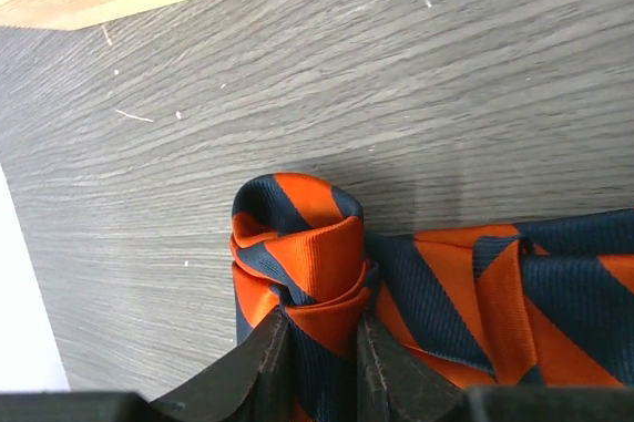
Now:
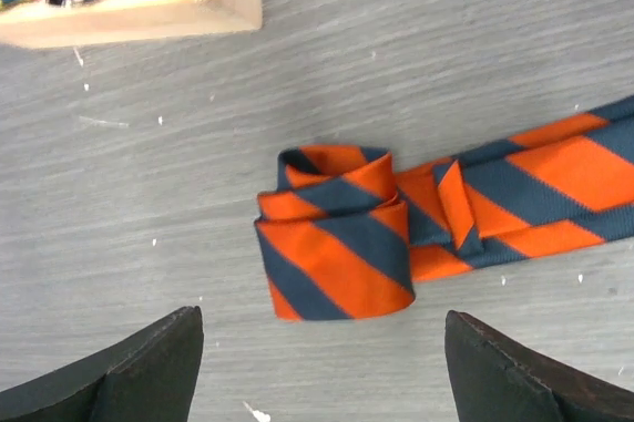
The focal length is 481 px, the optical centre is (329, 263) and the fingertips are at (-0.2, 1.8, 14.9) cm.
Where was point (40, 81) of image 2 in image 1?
[85, 67]
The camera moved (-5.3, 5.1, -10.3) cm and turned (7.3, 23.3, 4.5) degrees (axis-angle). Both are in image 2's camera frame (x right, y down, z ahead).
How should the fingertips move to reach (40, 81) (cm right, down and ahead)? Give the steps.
Match in image 1: (85, 67)
Lens distortion: small
Without the rotation = (85, 67) rotated by (-7.3, -23.3, -4.5) degrees = (-243, 111)
Shift in x = -243 − 40 = -283 px
Pixels from centre = -243 − 329 = -572 px
Depth = (focal length × move right − pixels from centre × move ahead) ÷ shift = (481 × (-5.3) − (-572) × (-10.3)) ÷ (-283) = (-2549.3 − 5891.6) ÷ (-283) = -8440.9 ÷ (-283) = 29.8 cm
Right of the camera ≈ -18.2 cm
Down from the camera ≈ -11.4 cm
Offset = (right, down, depth) − fingertips = (-18.2, -11.4, 29.8) − (-0.2, 1.8, 14.9) = (-18.0, -13.2, 14.9) cm
If I closed now, would that point be between the fingertips? no
